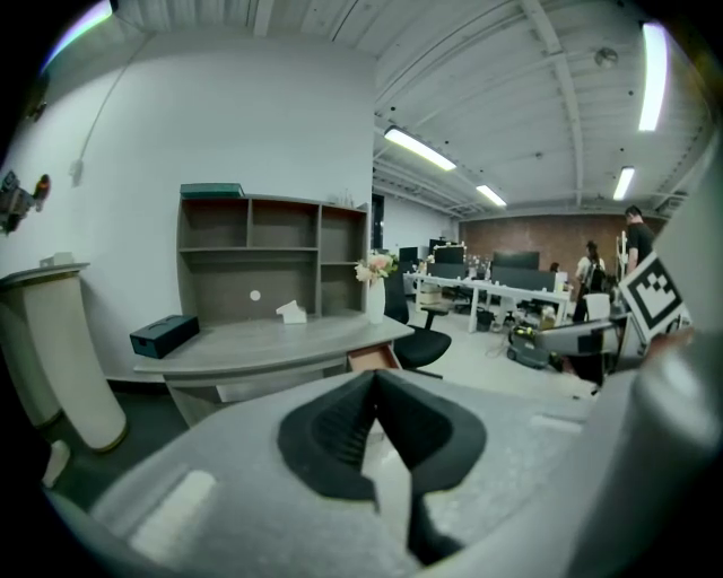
Estimate the camera's range to the spot at pixel (454, 238). No need to be exact. Answer: 5.0 meters.
Q: distance between the spot at pixel (454, 238) and the spot at pixel (410, 159)? No need to be exact. Answer: 3.3 meters.
Can you tell how far the spot at pixel (227, 291) is from the camera? No need to be exact. Answer: 0.7 meters.
What is the depth separation between the spot at pixel (215, 221) and the spot at pixel (410, 159), the farther of the two? No need to be exact. Answer: 1.9 meters.
How far is the spot at pixel (227, 291) to the spot at pixel (488, 183)? No need to be exact. Answer: 4.4 meters.
